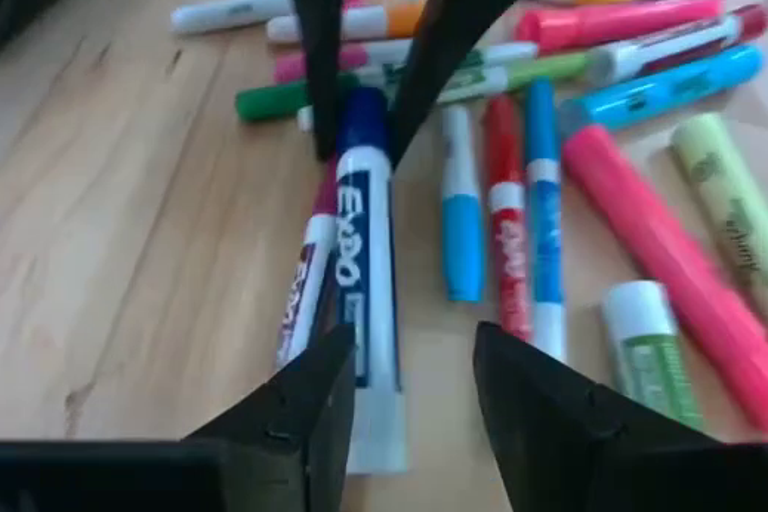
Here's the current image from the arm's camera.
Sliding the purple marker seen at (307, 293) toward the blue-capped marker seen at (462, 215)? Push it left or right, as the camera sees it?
right
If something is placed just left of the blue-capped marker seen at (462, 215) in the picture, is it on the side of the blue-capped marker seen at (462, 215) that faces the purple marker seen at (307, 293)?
yes
